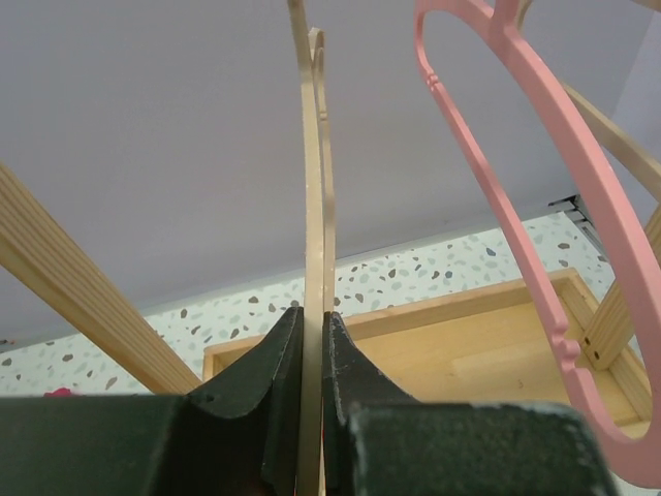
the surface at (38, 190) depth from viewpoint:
21.8 inches.
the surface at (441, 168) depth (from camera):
26.3 inches.
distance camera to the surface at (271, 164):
23.5 inches.
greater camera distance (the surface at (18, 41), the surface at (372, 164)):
The surface at (372, 164).
